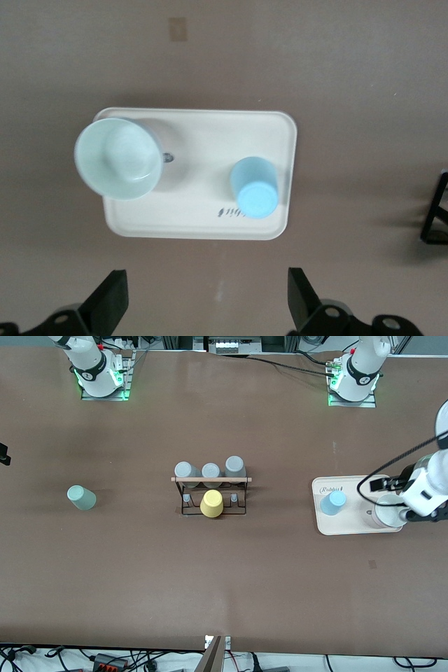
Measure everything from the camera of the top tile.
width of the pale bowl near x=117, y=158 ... 12cm
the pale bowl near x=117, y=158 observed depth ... 41cm
